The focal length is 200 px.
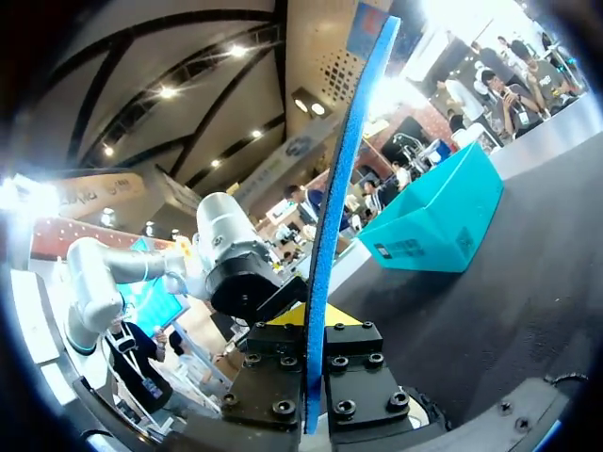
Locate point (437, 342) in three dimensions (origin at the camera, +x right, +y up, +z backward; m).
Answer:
(0.168, -0.152, -0.202)

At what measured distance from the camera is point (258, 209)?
22.446 feet

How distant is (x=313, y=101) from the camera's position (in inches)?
229.09

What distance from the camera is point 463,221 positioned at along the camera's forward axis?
282mm

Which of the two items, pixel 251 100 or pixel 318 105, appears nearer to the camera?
pixel 251 100

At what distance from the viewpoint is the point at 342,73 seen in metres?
4.593

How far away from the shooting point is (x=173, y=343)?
1451mm

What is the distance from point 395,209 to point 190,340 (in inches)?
63.22

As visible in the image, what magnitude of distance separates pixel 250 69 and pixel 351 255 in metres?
5.637

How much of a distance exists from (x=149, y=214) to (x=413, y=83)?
311.67 inches

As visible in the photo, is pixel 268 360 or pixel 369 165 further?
pixel 369 165

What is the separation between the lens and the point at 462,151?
0.380 metres

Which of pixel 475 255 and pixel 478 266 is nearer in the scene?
pixel 478 266

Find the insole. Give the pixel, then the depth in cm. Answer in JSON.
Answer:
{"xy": [325, 236], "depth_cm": 6.4}

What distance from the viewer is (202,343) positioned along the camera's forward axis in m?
2.651

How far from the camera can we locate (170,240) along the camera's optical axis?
14.521ft

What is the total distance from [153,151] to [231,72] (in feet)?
9.768

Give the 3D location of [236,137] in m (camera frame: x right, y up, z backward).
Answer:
(-2.599, 3.108, -5.699)
